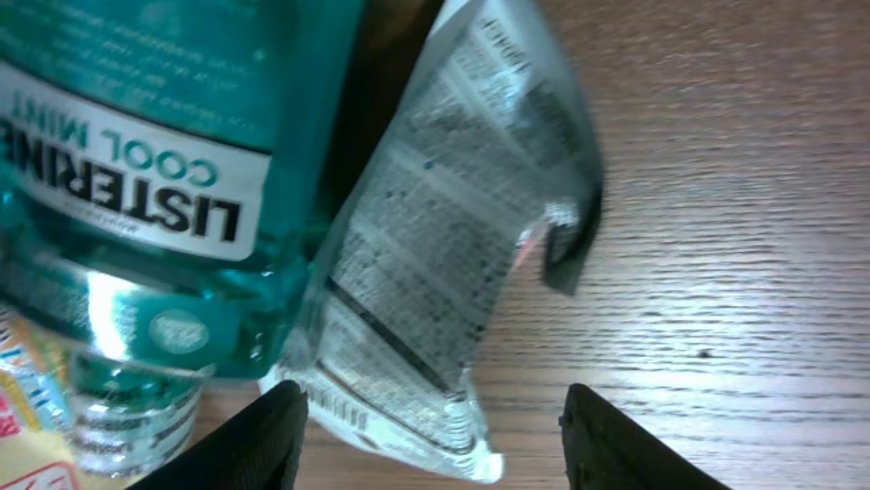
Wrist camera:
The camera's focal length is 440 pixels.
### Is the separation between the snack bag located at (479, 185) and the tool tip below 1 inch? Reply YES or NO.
NO

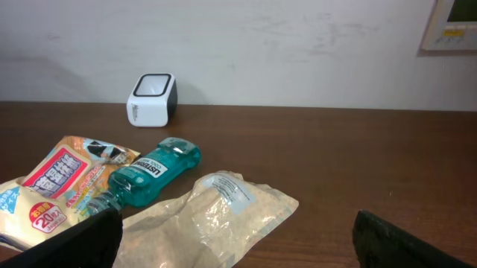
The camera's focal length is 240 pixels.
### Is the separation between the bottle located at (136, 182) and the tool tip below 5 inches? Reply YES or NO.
NO

